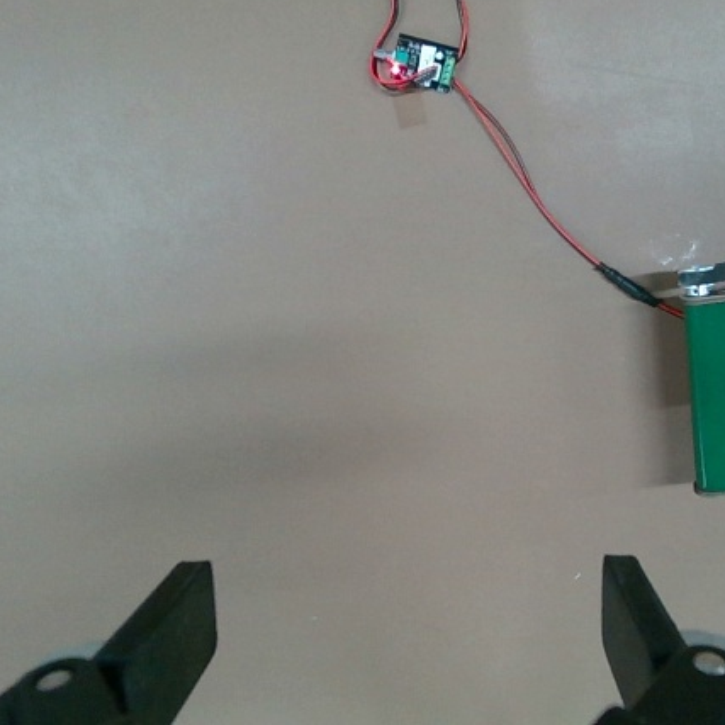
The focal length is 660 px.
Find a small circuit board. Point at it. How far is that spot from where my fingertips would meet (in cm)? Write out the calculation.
Where the fingertips would meet: at (412, 573), depth ≈ 16.4 cm
Small circuit board: at (416, 53), depth ≈ 51.7 cm
Ahead = object depth - fingertip depth = 51.7 - 16.4 = 35.3 cm
Right of the fingertips ≈ -1.9 cm
Down from the fingertips ≈ -27.6 cm
Total distance = √(ahead² + right² + down²) = √(35.3² + (-1.9)² + (-27.6)²) = 44.8 cm
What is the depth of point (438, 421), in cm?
57.9
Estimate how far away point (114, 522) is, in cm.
60.6
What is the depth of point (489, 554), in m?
0.599
